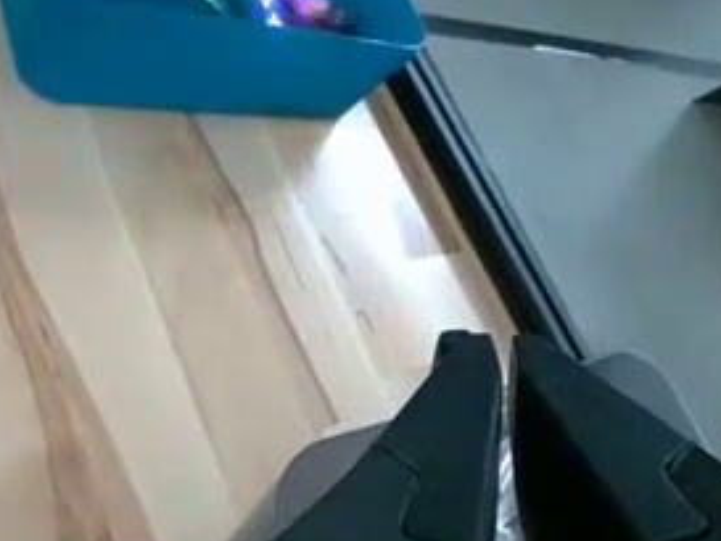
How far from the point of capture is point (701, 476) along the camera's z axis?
69 mm

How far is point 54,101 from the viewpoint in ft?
1.223

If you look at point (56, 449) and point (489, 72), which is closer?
point (56, 449)

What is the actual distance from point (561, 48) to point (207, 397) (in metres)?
2.370

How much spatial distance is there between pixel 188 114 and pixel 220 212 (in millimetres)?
55

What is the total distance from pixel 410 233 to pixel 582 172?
1.849 metres

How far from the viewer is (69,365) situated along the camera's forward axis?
31.7cm

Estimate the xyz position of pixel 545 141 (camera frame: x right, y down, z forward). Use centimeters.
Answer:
(48.2, -33.7, 218.9)

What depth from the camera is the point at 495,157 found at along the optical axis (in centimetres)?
203.6

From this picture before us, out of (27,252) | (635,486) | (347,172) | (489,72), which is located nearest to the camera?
(635,486)

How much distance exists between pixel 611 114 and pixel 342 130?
2.149 meters

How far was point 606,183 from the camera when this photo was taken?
2227mm

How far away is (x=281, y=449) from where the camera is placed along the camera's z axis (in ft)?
1.118

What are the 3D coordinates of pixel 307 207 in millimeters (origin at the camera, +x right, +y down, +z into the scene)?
(-24, -31, 417)

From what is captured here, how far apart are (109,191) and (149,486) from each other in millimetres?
125

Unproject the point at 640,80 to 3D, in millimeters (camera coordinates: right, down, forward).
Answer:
(892, -605, 2644)

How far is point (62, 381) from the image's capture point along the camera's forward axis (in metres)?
0.312

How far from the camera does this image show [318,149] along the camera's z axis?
1.448 feet

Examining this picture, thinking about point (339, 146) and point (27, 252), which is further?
point (339, 146)

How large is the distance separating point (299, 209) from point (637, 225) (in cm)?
193.2

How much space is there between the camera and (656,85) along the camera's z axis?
2.700 m

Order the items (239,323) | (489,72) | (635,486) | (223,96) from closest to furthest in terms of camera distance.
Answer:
(635,486)
(239,323)
(223,96)
(489,72)

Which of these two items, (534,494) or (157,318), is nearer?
(534,494)
